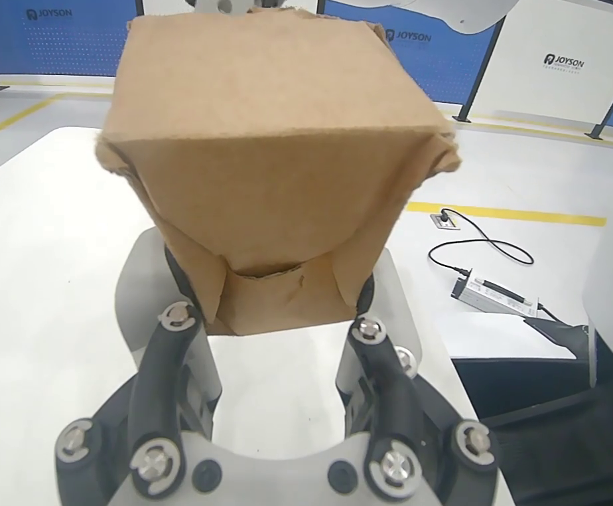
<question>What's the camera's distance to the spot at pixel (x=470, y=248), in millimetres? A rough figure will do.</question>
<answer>1522</answer>
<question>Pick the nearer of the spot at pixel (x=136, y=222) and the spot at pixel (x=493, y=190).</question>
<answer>spot at pixel (x=136, y=222)</answer>
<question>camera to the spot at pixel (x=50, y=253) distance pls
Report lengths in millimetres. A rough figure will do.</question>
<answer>320</answer>
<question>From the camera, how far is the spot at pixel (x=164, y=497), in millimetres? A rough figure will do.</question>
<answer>51</answer>
